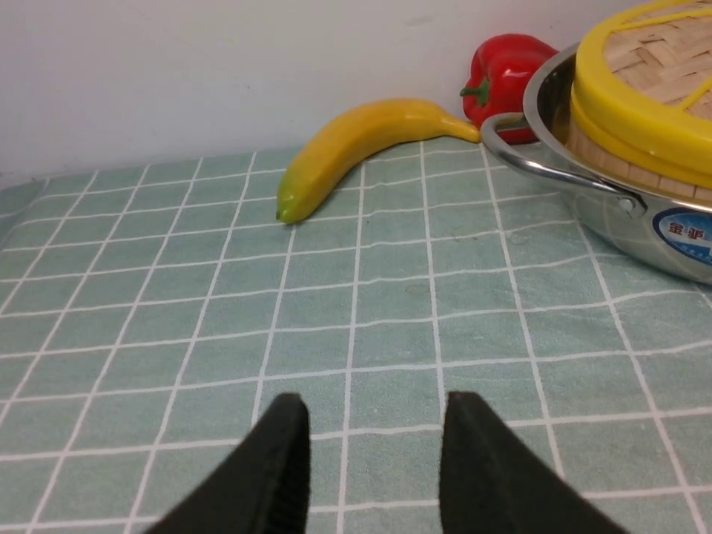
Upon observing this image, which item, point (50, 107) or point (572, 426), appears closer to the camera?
point (572, 426)

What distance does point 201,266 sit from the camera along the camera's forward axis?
1.459 feet

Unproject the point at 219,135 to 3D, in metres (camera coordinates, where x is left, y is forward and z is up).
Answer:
(0.117, 0.576, 0.113)

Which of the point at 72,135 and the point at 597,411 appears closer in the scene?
the point at 597,411

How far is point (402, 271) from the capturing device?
16.06 inches

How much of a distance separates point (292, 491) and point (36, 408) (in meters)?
0.31

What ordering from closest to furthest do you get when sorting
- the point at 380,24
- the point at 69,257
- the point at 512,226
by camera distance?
the point at 512,226, the point at 69,257, the point at 380,24

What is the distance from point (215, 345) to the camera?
37.7cm

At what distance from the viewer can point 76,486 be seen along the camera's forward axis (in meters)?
0.31

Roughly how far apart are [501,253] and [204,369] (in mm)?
188

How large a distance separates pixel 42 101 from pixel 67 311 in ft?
0.74

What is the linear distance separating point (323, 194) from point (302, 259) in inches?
2.67

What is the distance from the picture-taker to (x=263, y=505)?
7.8cm

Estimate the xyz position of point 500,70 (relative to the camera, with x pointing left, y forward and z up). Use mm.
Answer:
(-103, 479, 140)

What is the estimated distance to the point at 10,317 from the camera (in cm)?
42.9

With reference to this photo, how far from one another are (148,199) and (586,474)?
0.39 metres

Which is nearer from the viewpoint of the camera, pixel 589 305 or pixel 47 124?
pixel 589 305

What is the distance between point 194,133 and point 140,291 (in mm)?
194

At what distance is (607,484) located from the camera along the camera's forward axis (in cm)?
27.4

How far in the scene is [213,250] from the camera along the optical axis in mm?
458

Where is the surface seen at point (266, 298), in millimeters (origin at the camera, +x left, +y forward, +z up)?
(54, 406, -19)

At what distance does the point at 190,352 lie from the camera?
1.232ft

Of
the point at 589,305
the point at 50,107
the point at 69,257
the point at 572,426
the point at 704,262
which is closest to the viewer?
the point at 572,426
